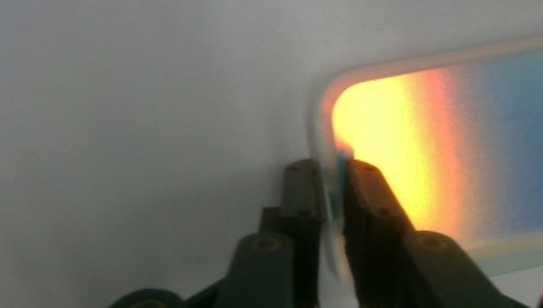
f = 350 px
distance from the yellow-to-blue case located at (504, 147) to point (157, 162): 9.9 cm
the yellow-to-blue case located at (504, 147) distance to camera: 9.3 cm
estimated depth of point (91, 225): 11.0 cm
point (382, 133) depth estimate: 9.1 cm
